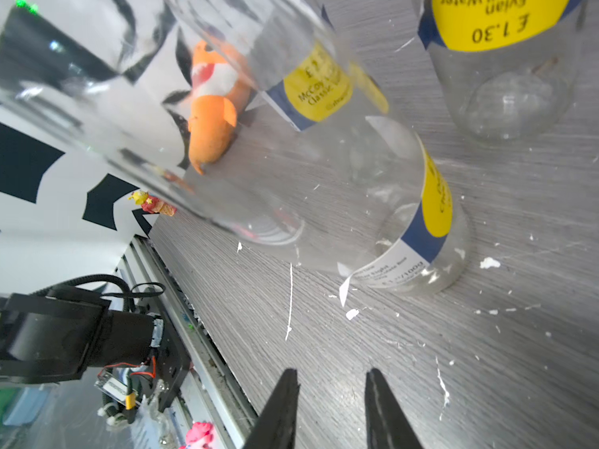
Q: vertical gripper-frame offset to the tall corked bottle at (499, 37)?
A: up 105mm
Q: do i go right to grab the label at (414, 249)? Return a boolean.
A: true
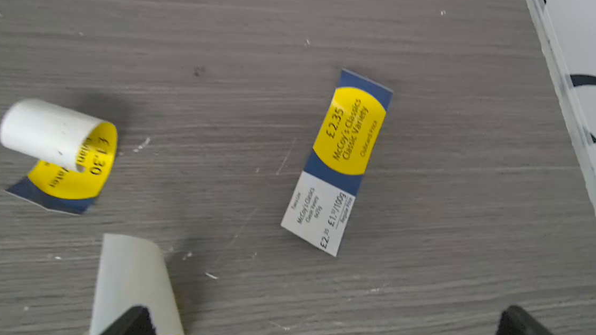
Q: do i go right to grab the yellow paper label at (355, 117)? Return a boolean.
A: true
